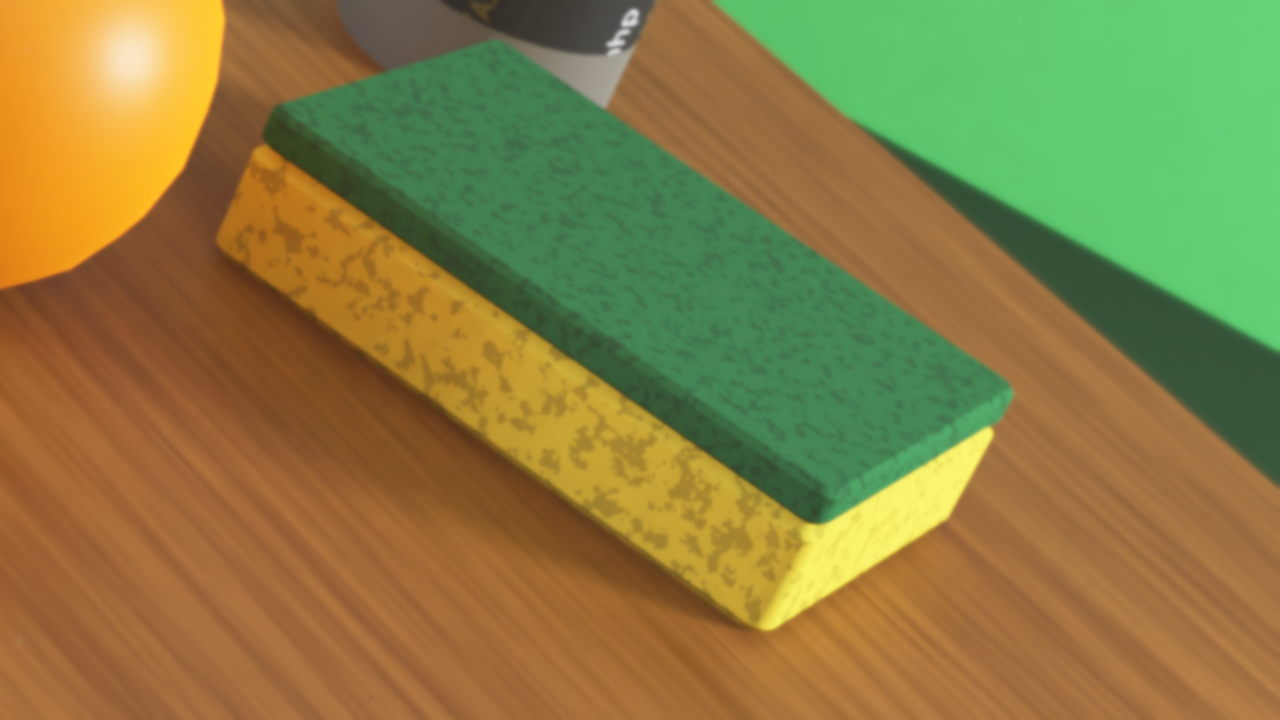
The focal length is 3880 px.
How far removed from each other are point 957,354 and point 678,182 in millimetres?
48

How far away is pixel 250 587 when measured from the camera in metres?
0.47

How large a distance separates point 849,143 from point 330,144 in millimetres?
166

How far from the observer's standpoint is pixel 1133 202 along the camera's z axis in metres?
1.47

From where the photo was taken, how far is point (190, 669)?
45.0 centimetres

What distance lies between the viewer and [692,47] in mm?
679

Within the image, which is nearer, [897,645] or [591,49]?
[897,645]

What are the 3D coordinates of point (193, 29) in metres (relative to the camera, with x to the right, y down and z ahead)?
(-0.055, -0.041, 0.478)

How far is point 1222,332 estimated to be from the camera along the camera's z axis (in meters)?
1.47

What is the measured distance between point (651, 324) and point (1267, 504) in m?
0.14

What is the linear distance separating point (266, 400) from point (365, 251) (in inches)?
1.09

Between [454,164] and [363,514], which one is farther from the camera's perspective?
[454,164]

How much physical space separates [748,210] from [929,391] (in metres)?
0.04

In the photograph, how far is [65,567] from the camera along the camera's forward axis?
0.46 meters

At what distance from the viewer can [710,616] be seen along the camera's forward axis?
512mm

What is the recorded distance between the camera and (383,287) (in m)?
0.53

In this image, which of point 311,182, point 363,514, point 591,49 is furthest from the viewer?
point 591,49

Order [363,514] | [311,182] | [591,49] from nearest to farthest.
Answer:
[363,514] → [311,182] → [591,49]

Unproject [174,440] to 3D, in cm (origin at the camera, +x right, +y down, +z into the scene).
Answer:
(-5.9, 1.0, 49.2)

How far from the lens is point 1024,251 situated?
4.766 feet

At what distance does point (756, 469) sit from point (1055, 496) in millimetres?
96

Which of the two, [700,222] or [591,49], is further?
[591,49]

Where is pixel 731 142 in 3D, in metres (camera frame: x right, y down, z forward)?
(0.015, -0.036, 0.650)
